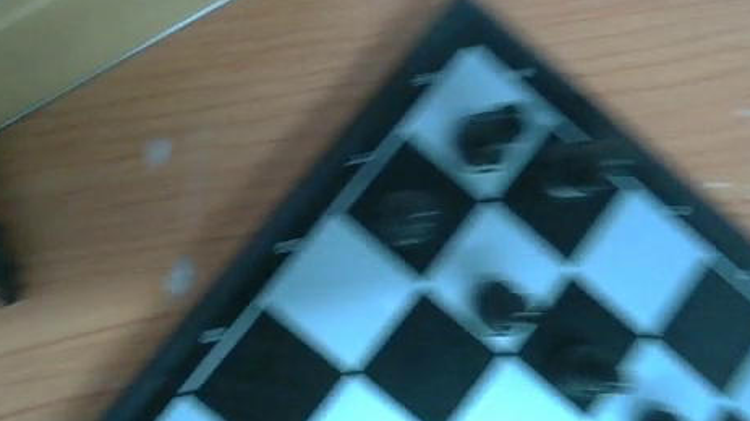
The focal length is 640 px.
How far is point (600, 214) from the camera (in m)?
0.19
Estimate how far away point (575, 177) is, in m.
0.18
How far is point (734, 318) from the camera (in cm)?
19.0
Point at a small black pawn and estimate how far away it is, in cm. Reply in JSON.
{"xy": [491, 131], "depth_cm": 17.5}
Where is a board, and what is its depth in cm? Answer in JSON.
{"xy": [488, 245], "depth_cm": 18.3}
